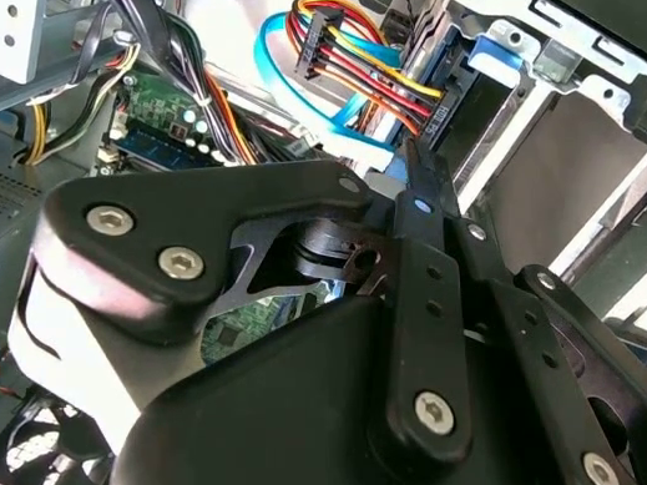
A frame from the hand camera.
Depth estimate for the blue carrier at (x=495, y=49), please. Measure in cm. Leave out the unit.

15.4

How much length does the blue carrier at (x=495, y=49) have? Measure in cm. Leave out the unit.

1.7

